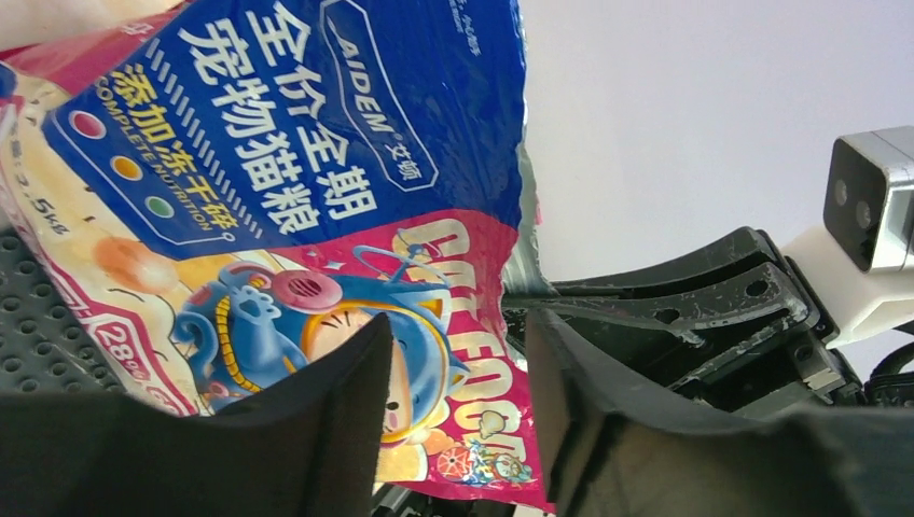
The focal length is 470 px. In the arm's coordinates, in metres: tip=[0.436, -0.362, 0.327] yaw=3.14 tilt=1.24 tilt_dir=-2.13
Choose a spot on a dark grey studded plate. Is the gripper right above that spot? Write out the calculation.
Dark grey studded plate: at (52, 361)
Going straight down, the gripper lands at: (200, 306)
Offset right in the image ≈ -0.020 m
Offset up in the image ≈ -0.037 m
Image right, in the arm's axes = (cos(yaw), sin(yaw)) = (cos(3.14), sin(3.14)) = (-1.000, 0.002)
Image up, in the arm's axes = (-sin(yaw), cos(yaw)) = (-0.002, -1.000)
Move = offset right · image right + offset up · image up = -0.020 · (-1.000, 0.002) + (-0.037) · (-0.002, -1.000) = (0.020, 0.037) m
New position = tip + move = (0.436, -0.362) + (0.020, 0.037) = (0.456, -0.325) m
Distance to move = √(0.020² + 0.037²) = 0.042 m
Lined up (within 0.02 m)? 0.042 ≥ 0.02, so no
